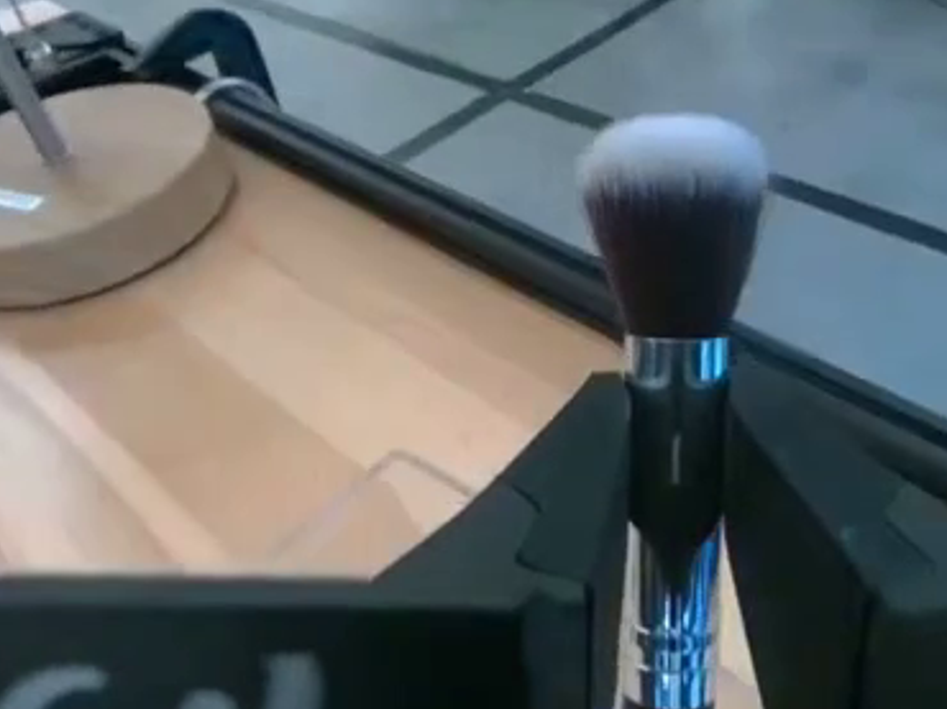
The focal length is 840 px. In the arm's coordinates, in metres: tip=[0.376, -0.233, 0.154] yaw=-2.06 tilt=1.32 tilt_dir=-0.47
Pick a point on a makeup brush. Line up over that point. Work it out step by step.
Makeup brush: at (669, 211)
Spot straight below the gripper: (670, 425)
Gap right in the picture ≈ 0.000 m
Gap up in the picture ≈ -0.001 m
Picture right, in the arm's axes = (cos(yaw), sin(yaw)) = (cos(-2.06), sin(-2.06)) = (-0.470, -0.883)
Picture up, in the arm's axes = (-sin(yaw), cos(yaw)) = (0.883, -0.470)
Move = gap right × picture right + gap up × picture up = 0.000 × (-0.470, -0.883) + (-0.001) × (0.883, -0.470) = (-0.001, 0.000) m
Target = tip + move = (0.376, -0.233) + (-0.001, 0.000) = (0.375, -0.233) m
Distance to move = √((-0.001)² + 0.000²) = 0.001 m
Lined up before the move (within 0.02 m)? 0.001 < 0.02, so yes
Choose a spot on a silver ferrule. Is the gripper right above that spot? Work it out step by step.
Silver ferrule: at (676, 380)
Spot straight below the gripper: (670, 425)
Gap right in the picture ≈ 0.000 m
Gap up in the picture ≈ -0.008 m (measured in the arm's xy plane; from this camera angle, the point appears above the landing spot)
Picture right, in the arm's axes = (cos(yaw), sin(yaw)) = (cos(-2.06), sin(-2.06)) = (-0.470, -0.883)
Picture up, in the arm's axes = (-sin(yaw), cos(yaw)) = (0.883, -0.470)
Move = gap right × picture right + gap up × picture up = 0.000 × (-0.470, -0.883) + (-0.008) × (0.883, -0.470) = (-0.007, 0.004) m
Target = tip + move = (0.376, -0.233) + (-0.007, 0.004) = (0.369, -0.229) m
Distance to move = √((-0.007)² + 0.004²) = 0.008 m
Lined up (within 0.02 m)? 0.008 < 0.02, so yes
